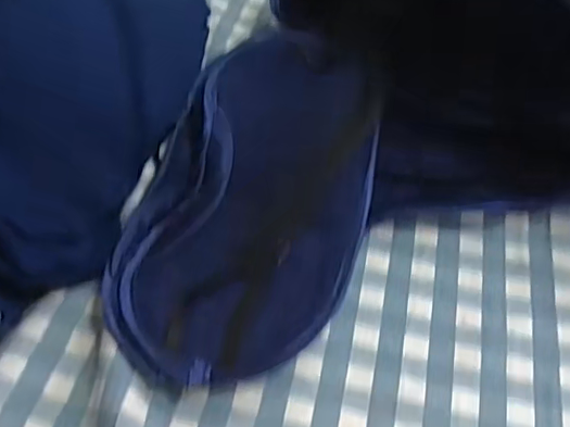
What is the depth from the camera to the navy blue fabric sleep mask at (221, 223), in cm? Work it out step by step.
Edges: (314, 38), (146, 373)
Real size across the view ≈ 16.6 cm
Size in the image = √((314 − 146)² + (373 − 38)²) = 375 px
Focal length ≈ 610 px
Distance = focal length × real size / size in the image = 610 × 16.6 / 375 = 27.0 cm
